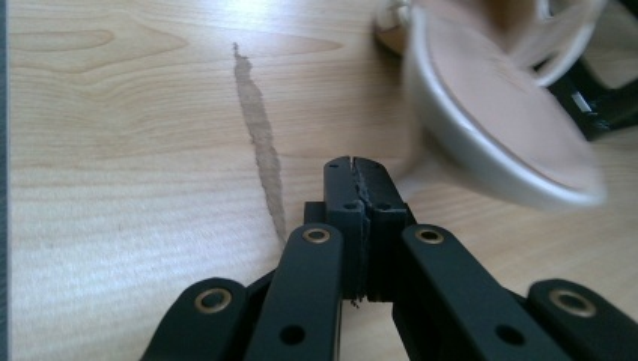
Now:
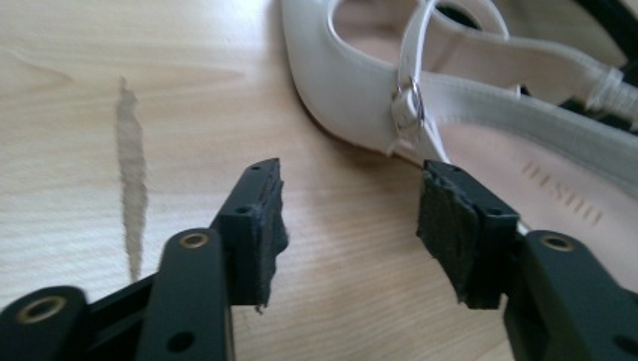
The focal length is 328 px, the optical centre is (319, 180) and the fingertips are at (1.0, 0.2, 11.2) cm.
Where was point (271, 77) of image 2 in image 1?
[367, 49]
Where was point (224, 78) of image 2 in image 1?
[325, 49]
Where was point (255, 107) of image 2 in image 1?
[357, 77]
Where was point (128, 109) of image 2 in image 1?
[245, 74]
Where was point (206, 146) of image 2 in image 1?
[322, 113]
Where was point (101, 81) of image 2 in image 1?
[216, 47]
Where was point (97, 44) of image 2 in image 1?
[204, 10]
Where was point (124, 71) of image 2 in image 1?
[234, 37]
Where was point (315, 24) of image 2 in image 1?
out of view
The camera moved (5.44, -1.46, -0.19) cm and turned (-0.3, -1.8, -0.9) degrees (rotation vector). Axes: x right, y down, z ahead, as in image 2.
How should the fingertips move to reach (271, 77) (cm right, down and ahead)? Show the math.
In image 1: (367, 49)
Lens distortion: small
Corrected for the turn = (367, 49) rotated by (0.3, 1.8, 0.9) degrees = (380, 47)
Shift in x = 380 - 271 = 109 px
Pixels from centre = 380 - 319 = 61 px
Depth = (focal length × move right - pixels from centre × move ahead) / shift = (328 × 5.44 - 61 × (-0.19)) / 109 = (1784.32 - (-11.59)) / 109 = 1795.91 / 109 = 16.5 cm
Right of the camera = (x - centre x) × depth / focal length = (271 - 319) × 16.5 / 328 = -2.4 cm
Down from the camera = (y - centre y) × depth / focal length = (77 - 180) × 16.5 / 328 = -5.2 cm
From the fingertips = (right, down, depth) - fingertips = (-2.4, -5.2, 16.5) - (1.0, 0.2, 11.2) = (-3.4, -5.4, 5.3) cm
Between the fingers? no
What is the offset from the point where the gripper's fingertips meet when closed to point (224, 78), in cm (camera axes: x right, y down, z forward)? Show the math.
In image 1: (325, 49)
Lens distortion: small
Corrected for the turn = (325, 49) rotated by (0.3, 1.8, 0.9) degrees = (337, 47)
Shift in x = 337 - 224 = 113 px
Pixels from centre = 337 - 319 = 18 px
Depth = (focal length × move right - pixels from centre × move ahead) / shift = (328 × 5.44 - 18 × (-0.19)) / 113 = (1784.32 - (-3.42)) / 113 = 1787.74 / 113 = 15.8 cm
Right of the camera = (x - centre x) × depth / focal length = (224 - 319) × 15.8 / 328 = -4.6 cm
Down from the camera = (y - centre y) × depth / focal length = (78 - 180) × 15.8 / 328 = -4.9 cm
From the fingertips = (right, down, depth) - fingertips = (-4.6, -4.9, 15.8) - (1.0, 0.2, 11.2) = (-5.6, -5.1, 4.6) cm
Between the fingers? no
